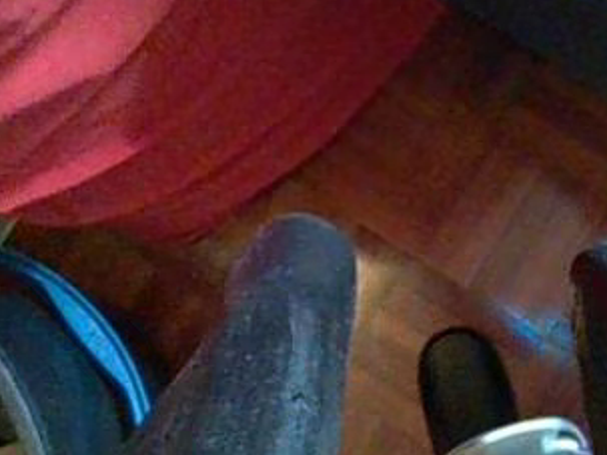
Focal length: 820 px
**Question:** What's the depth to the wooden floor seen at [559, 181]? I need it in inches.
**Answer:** 26.0 inches from the camera.

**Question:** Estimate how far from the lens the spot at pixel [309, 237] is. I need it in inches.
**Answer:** I'd estimate 3.7 inches.

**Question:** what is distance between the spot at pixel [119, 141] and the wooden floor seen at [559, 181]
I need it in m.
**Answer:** My estimate is 0.363 metres.

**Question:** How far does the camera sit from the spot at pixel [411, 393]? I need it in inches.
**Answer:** Somewhere near 26.7 inches.

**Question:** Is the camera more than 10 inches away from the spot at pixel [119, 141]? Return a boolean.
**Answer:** true

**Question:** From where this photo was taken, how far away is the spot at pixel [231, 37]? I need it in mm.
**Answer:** That's 491 millimetres.

